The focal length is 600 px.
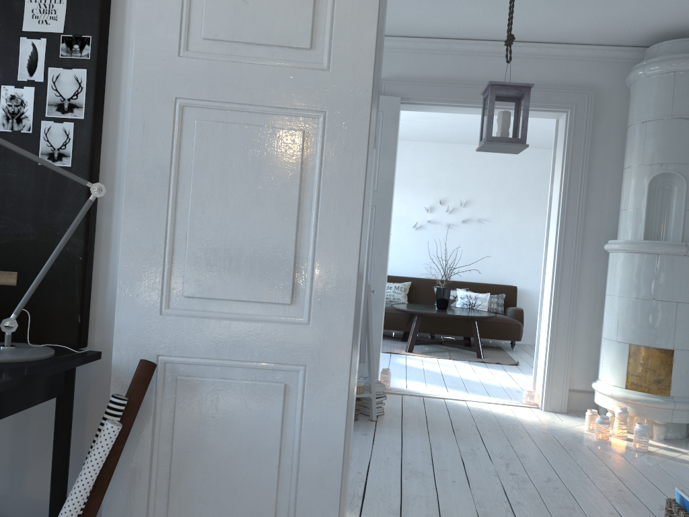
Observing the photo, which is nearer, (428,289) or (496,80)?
(496,80)

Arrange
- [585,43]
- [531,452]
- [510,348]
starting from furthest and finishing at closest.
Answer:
[510,348]
[585,43]
[531,452]

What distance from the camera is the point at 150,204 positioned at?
5.43ft

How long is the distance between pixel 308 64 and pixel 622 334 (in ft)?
11.1

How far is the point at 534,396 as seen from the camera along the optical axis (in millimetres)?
4781

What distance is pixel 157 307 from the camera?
1666 millimetres

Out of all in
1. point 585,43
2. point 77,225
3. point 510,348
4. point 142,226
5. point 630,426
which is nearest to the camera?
point 142,226

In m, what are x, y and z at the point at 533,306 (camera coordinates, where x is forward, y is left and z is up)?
(8.56, -2.72, -0.53)

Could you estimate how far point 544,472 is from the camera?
10.6 feet

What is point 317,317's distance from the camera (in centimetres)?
169

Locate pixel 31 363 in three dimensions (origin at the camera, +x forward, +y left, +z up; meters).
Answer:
(1.50, 0.78, -0.24)

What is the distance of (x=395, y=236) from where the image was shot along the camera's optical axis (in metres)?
8.74

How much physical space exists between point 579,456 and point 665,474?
1.48ft

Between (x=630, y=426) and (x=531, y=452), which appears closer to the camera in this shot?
(x=531, y=452)

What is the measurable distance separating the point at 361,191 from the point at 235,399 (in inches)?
27.1

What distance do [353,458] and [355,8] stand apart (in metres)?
2.33

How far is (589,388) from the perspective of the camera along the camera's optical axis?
15.2 feet

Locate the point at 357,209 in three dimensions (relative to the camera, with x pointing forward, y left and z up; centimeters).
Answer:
(169, -4, 17)

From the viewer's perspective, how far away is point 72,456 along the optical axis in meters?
1.87

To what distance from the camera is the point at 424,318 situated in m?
7.74

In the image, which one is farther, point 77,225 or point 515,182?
point 515,182

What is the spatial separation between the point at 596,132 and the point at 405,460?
297 cm

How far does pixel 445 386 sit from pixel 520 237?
13.0 ft
